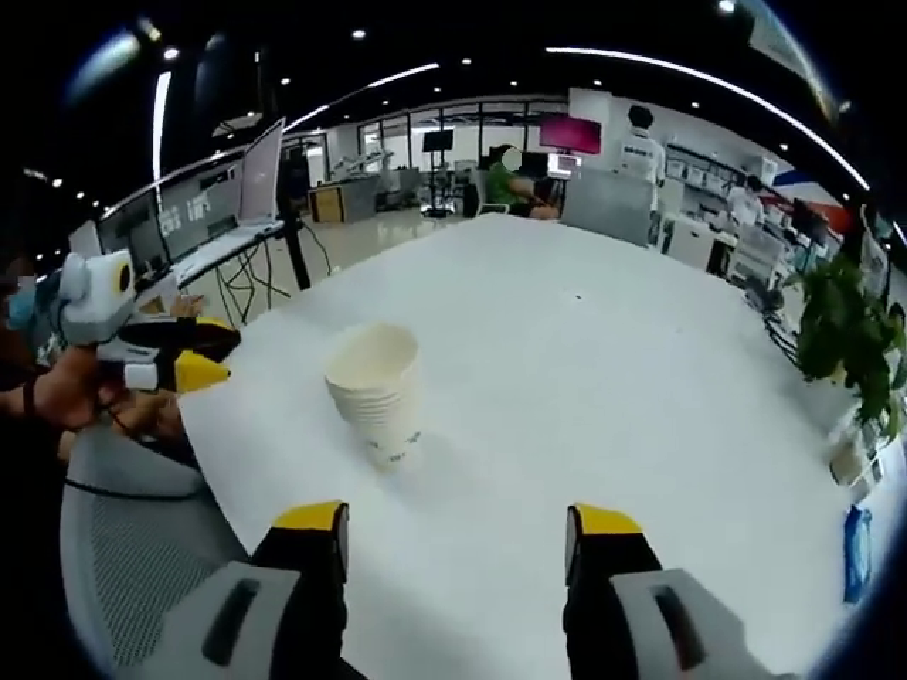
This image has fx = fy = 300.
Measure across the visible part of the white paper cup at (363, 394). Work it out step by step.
Actual size ≈ 6.2 cm
Edge pixels: (330, 394), (417, 394)
Size in pixels = 417 − 330 = 87 px
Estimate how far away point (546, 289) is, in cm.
53.1
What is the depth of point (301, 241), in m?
3.573
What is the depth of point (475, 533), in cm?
20.6
